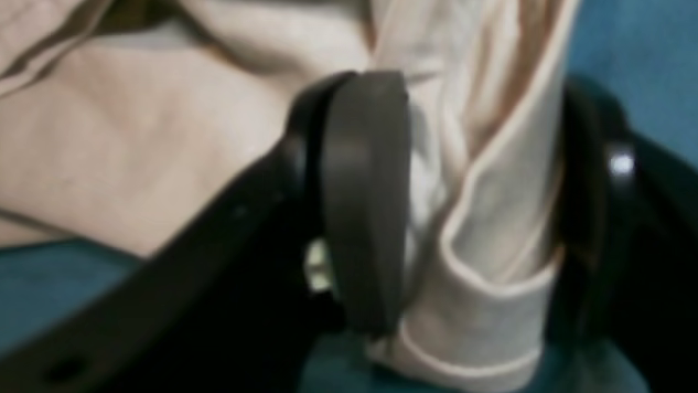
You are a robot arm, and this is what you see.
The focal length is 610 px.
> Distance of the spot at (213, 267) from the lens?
7.6cm from the camera.
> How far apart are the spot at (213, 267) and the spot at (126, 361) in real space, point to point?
roughly 1.5cm
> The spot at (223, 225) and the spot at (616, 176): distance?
About 5.3cm apart.
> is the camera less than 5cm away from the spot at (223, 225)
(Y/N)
N
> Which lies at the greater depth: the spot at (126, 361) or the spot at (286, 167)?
That would be the spot at (286, 167).
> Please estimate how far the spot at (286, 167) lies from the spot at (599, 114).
Estimated: 4.6cm.
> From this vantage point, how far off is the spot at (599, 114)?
I'd estimate 8.3cm.
